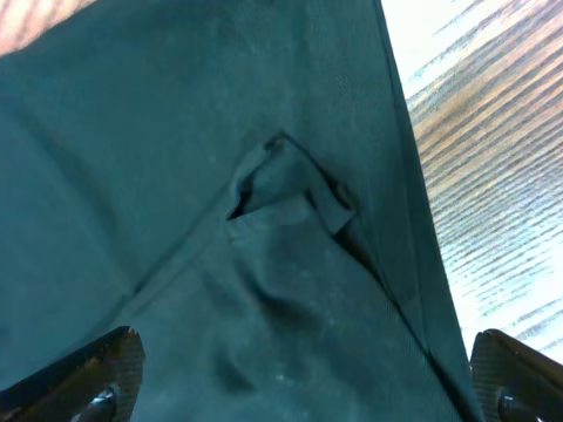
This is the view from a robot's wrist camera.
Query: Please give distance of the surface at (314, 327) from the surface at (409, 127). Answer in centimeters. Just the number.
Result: 10.6
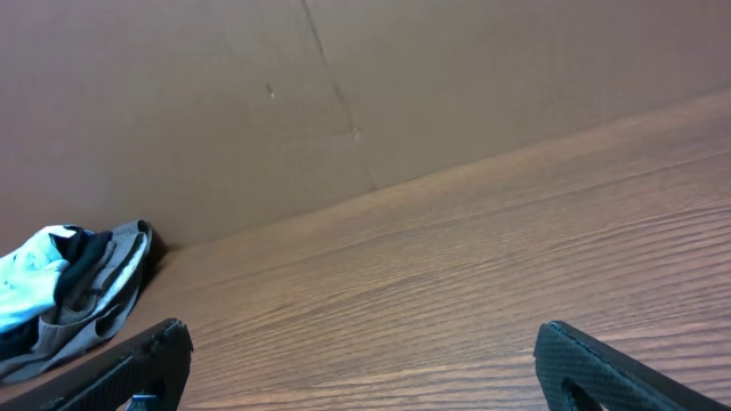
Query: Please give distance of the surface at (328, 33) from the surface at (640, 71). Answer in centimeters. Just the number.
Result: 44.5
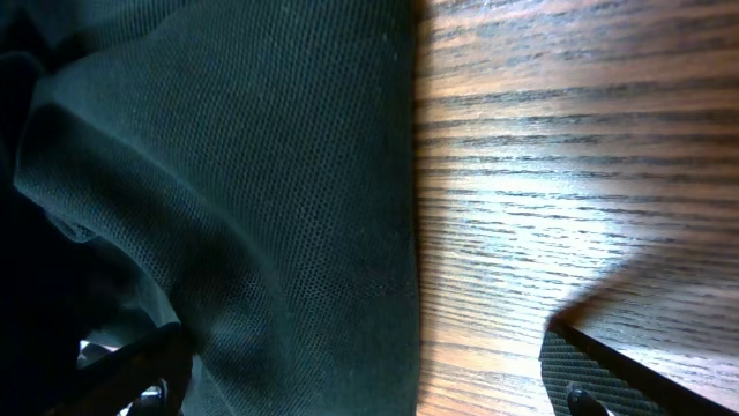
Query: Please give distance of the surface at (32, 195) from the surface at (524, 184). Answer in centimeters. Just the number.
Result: 12.4
